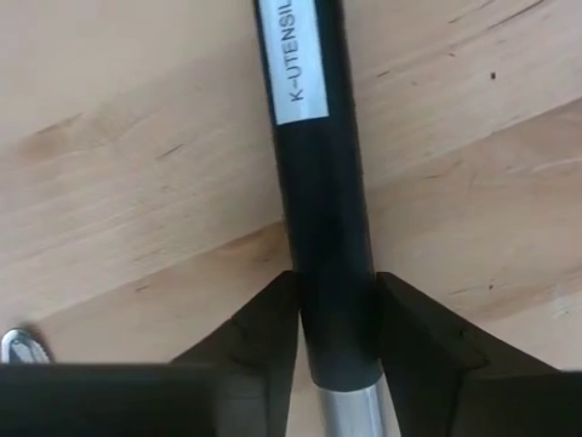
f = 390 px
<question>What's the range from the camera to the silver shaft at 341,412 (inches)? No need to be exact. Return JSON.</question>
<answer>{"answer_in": 4}</answer>
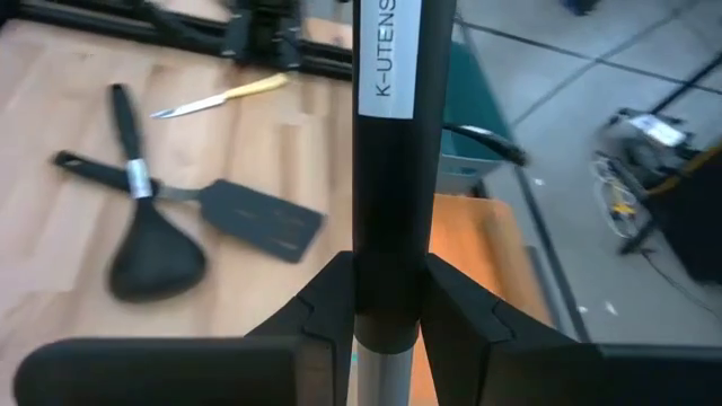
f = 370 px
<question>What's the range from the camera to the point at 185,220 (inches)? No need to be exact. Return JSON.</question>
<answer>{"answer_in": 18}</answer>
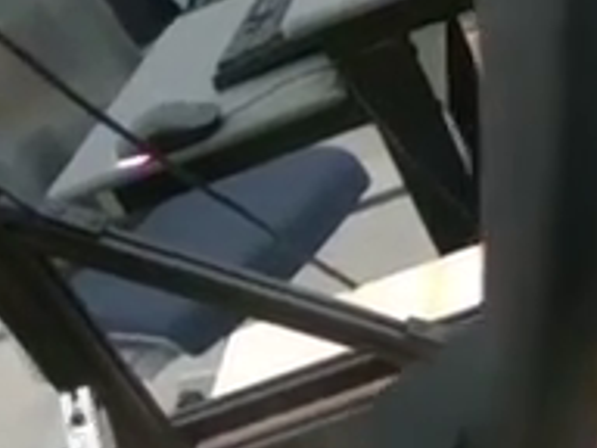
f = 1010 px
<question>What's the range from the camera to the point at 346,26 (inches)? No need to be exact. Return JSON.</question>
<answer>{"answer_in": 41}</answer>
